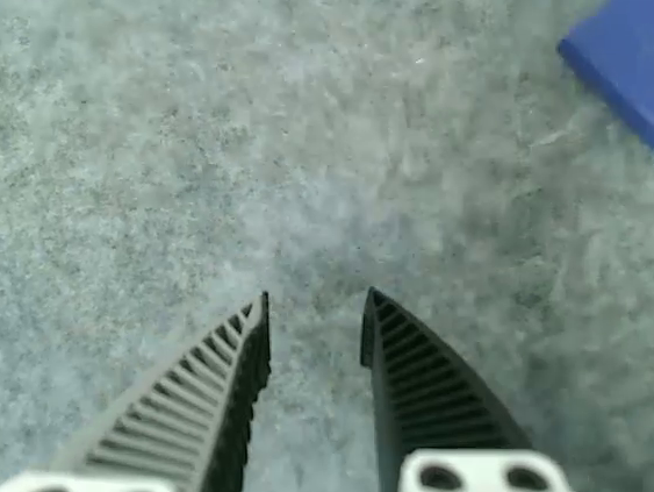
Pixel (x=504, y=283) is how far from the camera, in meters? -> 0.137 m
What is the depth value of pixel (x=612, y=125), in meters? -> 0.141 m
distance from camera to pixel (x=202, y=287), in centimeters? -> 14.6 cm
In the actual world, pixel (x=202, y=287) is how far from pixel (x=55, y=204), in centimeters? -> 5.2 cm
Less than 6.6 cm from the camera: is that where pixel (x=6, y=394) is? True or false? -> False
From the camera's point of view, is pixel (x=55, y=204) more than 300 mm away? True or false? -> False
